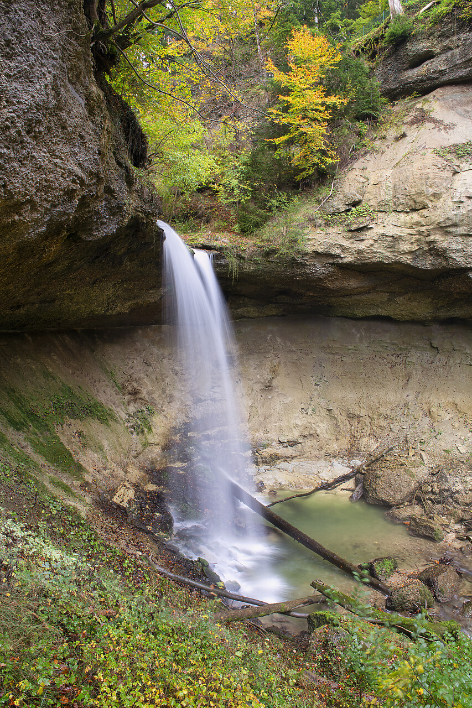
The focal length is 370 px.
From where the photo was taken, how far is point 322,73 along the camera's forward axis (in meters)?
10.8

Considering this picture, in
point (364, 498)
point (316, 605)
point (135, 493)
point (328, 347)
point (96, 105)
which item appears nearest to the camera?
point (96, 105)

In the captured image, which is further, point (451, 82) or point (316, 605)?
point (451, 82)

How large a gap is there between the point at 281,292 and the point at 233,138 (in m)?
6.16

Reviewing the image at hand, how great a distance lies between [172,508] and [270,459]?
375cm

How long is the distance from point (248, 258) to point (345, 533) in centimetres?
749

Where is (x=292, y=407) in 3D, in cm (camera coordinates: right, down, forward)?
(187, 178, 1232)

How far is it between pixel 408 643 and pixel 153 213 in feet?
25.4

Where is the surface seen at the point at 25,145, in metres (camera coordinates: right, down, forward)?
(-2.12, -2.10, 3.75)

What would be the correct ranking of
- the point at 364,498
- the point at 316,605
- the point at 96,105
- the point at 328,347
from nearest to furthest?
the point at 96,105 → the point at 316,605 → the point at 364,498 → the point at 328,347

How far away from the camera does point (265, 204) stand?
37.9 feet

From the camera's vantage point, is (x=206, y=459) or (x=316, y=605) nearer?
(x=316, y=605)

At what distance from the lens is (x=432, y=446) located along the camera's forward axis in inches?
424

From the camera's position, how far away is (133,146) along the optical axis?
695 centimetres

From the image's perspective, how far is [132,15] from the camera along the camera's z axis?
4.79 meters

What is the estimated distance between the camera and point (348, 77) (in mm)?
11023

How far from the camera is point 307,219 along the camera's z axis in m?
10.4

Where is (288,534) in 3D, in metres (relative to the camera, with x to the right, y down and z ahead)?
(1.21, 4.16, 8.57)

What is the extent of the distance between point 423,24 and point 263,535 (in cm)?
1490

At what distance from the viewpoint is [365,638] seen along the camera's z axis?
151 inches

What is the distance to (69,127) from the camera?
13.8 ft

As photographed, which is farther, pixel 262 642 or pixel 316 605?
pixel 316 605

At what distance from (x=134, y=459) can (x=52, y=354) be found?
3.37 m
